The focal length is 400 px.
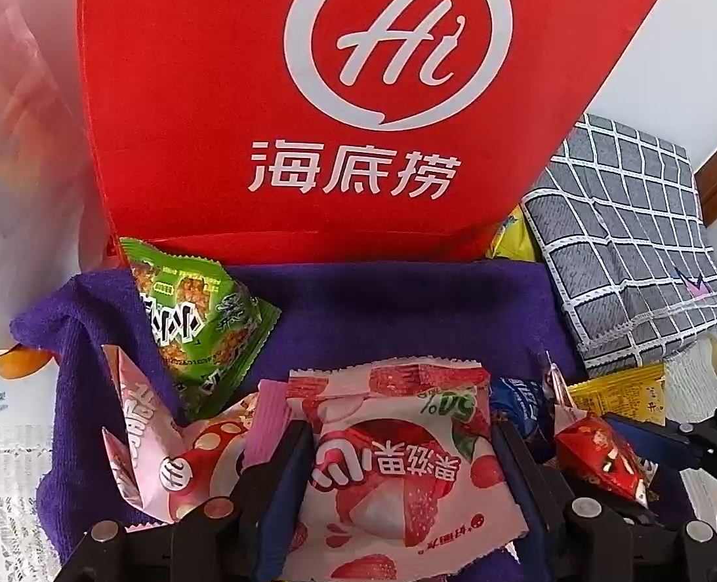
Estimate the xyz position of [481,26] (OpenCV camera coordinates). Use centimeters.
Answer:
(4.2, -10.0, 12.2)

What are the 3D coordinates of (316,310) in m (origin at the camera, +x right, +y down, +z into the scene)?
(-0.022, 0.010, 0.214)

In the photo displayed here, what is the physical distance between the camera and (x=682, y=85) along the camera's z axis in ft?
0.951

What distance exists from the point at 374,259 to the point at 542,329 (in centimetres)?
12.2

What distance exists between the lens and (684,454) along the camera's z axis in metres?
0.127

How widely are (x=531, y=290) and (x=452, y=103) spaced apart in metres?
0.145

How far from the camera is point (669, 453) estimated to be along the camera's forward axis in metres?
0.134

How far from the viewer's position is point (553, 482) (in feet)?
0.261

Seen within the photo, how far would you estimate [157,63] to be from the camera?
0.350ft

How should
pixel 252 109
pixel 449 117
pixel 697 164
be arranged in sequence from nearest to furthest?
pixel 252 109 < pixel 449 117 < pixel 697 164

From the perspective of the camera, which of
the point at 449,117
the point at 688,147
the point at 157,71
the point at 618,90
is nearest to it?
the point at 157,71

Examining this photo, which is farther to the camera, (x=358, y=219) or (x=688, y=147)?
(x=688, y=147)

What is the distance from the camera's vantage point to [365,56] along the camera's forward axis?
0.126m

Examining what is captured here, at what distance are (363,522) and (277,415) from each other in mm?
44

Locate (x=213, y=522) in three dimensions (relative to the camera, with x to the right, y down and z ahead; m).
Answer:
(-0.032, 0.047, 0.071)

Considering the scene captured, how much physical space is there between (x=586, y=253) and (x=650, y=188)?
0.666 ft

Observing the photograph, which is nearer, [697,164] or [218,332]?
[218,332]

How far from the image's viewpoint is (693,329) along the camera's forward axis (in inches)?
10.34

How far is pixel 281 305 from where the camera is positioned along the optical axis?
0.207 meters

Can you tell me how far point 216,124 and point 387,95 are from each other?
6.5 centimetres

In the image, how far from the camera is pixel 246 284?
195 mm

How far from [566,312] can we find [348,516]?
0.673ft

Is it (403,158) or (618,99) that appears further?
(618,99)
